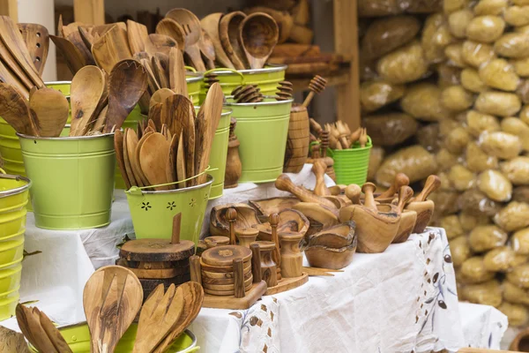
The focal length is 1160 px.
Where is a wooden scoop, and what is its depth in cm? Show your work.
Location: (124, 91)
Edges: (109, 131), (135, 60)
Span in pixels = sqrt((135 - 109)**2 + (131 - 60)**2) = 76 px
True span ~ 13.1 cm
Depth = focal length * true span / span in pixels = 1160 * 13.1 / 76 = 199.9 cm
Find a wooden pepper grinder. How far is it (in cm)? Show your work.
Location: (233, 159)
Edges: (232, 187), (234, 118)
Span in pixels = sqrt((234 - 232)**2 + (187 - 118)**2) = 69 px
True span ~ 13.5 cm
Depth = focal length * true span / span in pixels = 1160 * 13.5 / 69 = 227.0 cm
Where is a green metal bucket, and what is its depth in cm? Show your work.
Location: (70, 180)
Edges: (57, 138), (85, 228)
Span in pixels = sqrt((85 - 57)**2 + (228 - 138)**2) = 94 px
True span ~ 15.7 cm
Depth = focal length * true span / span in pixels = 1160 * 15.7 / 94 = 193.7 cm
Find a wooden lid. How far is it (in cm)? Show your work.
Location: (156, 250)
Edges: (119, 251), (194, 249)
Span in pixels = sqrt((194 - 119)**2 + (251 - 249)**2) = 75 px
True span ~ 12.0 cm
Depth = focal length * true span / span in pixels = 1160 * 12.0 / 75 = 185.6 cm
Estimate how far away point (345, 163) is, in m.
2.815
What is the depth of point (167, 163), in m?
1.893
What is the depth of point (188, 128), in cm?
191.6
